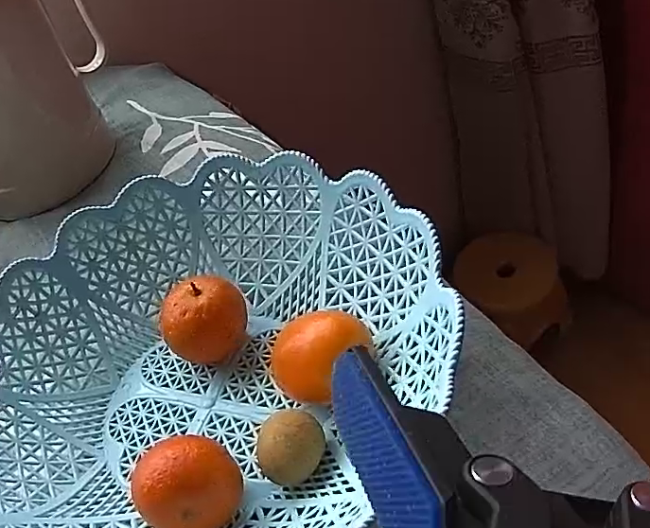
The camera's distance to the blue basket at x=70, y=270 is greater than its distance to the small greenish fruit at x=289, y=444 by 0.073 metres.
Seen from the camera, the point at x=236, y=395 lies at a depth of 0.250 metres.
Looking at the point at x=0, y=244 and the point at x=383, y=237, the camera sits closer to the point at x=383, y=237.
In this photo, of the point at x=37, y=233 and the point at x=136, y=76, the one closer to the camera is the point at x=37, y=233.
